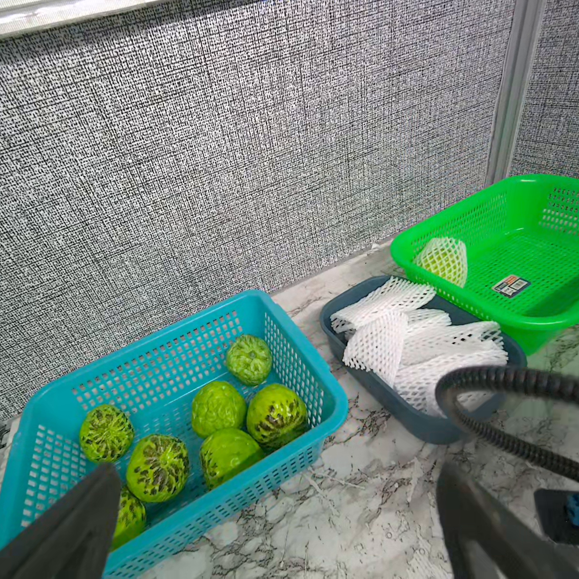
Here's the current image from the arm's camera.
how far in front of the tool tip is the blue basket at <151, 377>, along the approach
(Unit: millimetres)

The blue basket at <151, 377> is 312 mm ahead.

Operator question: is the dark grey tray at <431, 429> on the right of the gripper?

yes

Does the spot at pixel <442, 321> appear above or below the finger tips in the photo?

The spot at pixel <442, 321> appears above the finger tips in the photo.

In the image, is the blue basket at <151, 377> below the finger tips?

No.

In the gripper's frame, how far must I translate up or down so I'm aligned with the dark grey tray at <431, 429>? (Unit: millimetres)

It's 188 mm down in the gripper's frame.

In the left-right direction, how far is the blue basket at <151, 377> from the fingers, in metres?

Around 0.174 m left.

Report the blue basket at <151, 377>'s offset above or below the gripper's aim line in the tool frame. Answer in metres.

Move 0.229 m down.

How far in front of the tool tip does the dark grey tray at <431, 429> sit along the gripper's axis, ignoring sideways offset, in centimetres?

18.6 cm ahead.

